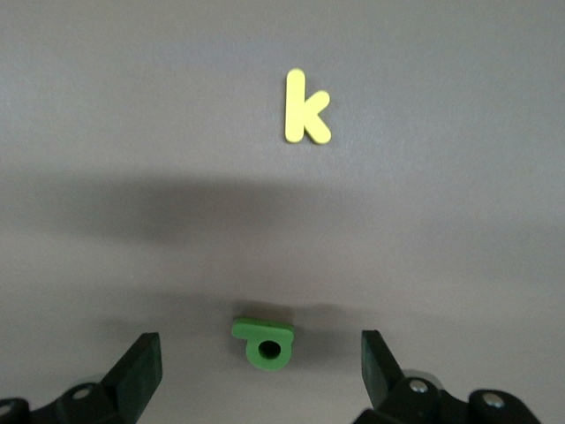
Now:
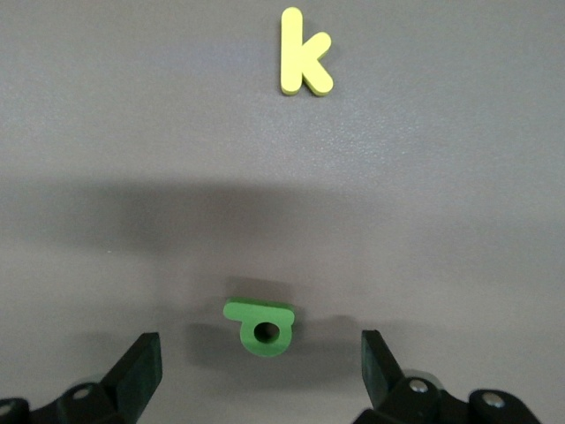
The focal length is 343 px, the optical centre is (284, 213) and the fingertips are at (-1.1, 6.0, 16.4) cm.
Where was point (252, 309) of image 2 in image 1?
[257, 329]
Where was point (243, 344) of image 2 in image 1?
[248, 359]
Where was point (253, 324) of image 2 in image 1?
[258, 342]
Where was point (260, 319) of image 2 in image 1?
[263, 337]
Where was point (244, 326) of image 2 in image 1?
[250, 343]
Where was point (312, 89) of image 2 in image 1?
[313, 139]
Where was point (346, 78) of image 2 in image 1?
[343, 127]
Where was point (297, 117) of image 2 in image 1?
[299, 161]
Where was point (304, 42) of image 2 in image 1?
[306, 99]
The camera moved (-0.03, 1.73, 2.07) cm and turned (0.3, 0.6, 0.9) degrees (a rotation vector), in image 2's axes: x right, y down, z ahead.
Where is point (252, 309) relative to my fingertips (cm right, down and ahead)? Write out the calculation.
Same point in image 1: (257, 329)
Lens distortion: small
Without the rotation = (257, 329) rotated by (-0.3, -0.6, -0.9) degrees = (255, 332)
Shift in y = 332 - 309 = 23 px
Pixels from centre = 332 - 213 = 119 px
Depth = (focal length * move down - pixels from centre * move ahead) / shift = (343 * 1.73 - 119 * 2.07) / 23 = (593.39 - 246.33) / 23 = 347.06 / 23 = 15.1 cm
Right of the camera = (x - centre x) * depth / focal length = (252 - 284) * 15.1 / 343 = -1.4 cm
Down from the camera = (y - centre y) * depth / focal length = (309 - 213) * 15.1 / 343 = 4.2 cm
Offset = (right, down, depth) - fingertips = (-1.4, 4.2, 15.1) - (-1.1, 6.0, 16.4) = (-0.3, -1.8, -1.3) cm
Between the fingers? no
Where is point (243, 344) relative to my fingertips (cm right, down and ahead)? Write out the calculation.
Same point in image 1: (248, 359)
Lens distortion: small
Without the rotation = (248, 359) rotated by (-0.3, -0.6, -0.9) degrees = (247, 362)
Shift in y = 362 - 344 = 18 px
Pixels from centre = 362 - 213 = 149 px
Depth = (focal length * move down - pixels from centre * move ahead) / shift = (343 * 1.73 - 149 * 2.07) / 18 = (593.39 - 308.43) / 18 = 284.96 / 18 = 15.8 cm
Right of the camera = (x - centre x) * depth / focal length = (243 - 284) * 15.8 / 343 = -1.9 cm
Down from the camera = (y - centre y) * depth / focal length = (344 - 213) * 15.8 / 343 = 6.0 cm
Offset = (right, down, depth) - fingertips = (-1.9, 6.0, 15.8) - (-1.1, 6.0, 16.4) = (-0.8, 0.0, -0.6) cm
Between the fingers? yes
